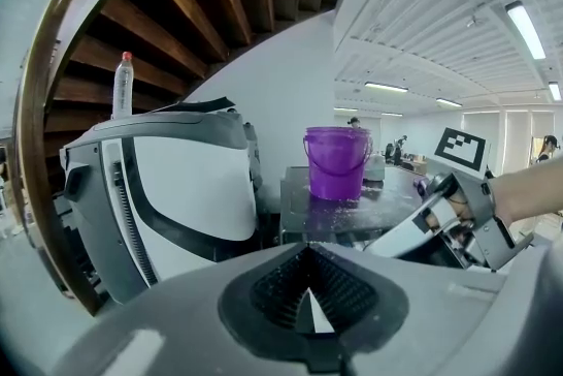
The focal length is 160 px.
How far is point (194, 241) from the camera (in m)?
0.330
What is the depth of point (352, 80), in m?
3.471
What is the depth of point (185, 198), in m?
0.321
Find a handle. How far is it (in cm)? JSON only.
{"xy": [368, 150], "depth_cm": 35.2}
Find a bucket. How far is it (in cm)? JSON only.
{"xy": [338, 152], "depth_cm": 32.3}
